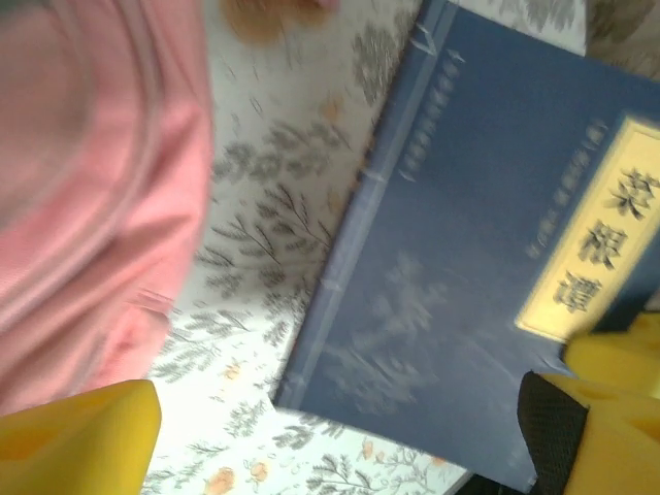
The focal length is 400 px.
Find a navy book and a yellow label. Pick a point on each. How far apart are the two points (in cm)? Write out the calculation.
Navy book: pixel (498, 231), depth ≈ 16.3 cm
Yellow label: pixel (615, 222), depth ≈ 15.7 cm
Difference in the image plane ≈ 4.4 cm
Depth difference = 16.3 - 15.7 = 0.6 cm
Straight-line distance = sqrt(difference in the image plane^2 + depth difference^2) = sqrt(4.4^2 + 0.6^2) = 4.4 cm
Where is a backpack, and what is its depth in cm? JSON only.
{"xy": [106, 139], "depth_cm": 14.4}
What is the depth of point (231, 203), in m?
0.239
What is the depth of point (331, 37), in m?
0.272
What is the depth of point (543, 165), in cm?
15.4
